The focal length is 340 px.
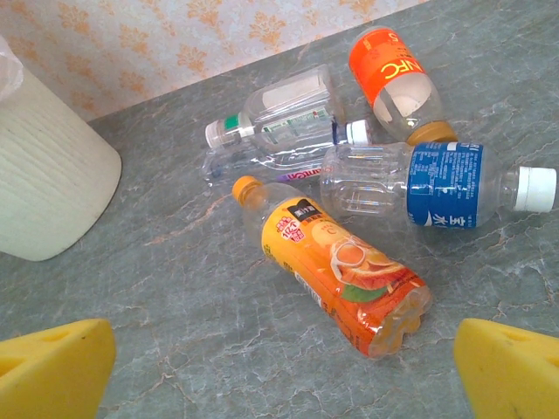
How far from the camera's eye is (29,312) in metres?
0.46

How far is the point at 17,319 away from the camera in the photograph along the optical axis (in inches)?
18.17

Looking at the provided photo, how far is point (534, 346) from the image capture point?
73 mm

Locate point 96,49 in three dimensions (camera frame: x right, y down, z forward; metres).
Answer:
(-0.320, -0.270, 0.579)

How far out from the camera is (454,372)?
8.85 inches

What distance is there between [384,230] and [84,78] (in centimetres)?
63.1

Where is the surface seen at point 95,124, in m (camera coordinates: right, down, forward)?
(-0.382, -0.168, 0.690)

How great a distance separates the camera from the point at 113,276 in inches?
16.58

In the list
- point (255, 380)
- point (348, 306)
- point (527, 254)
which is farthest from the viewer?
point (255, 380)

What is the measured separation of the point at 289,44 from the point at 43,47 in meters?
0.43

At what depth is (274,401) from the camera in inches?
10.39

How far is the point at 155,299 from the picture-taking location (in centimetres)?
37.2

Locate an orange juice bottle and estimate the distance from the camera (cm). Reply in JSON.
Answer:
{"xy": [336, 270], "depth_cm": 23.2}

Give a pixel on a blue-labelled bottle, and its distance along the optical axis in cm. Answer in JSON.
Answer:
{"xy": [429, 183], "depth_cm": 23.8}

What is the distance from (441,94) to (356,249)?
8.41 inches

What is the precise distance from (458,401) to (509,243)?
4.59 inches

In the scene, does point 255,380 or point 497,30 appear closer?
point 255,380

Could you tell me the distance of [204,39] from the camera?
53.7cm

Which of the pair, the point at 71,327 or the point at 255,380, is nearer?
the point at 71,327
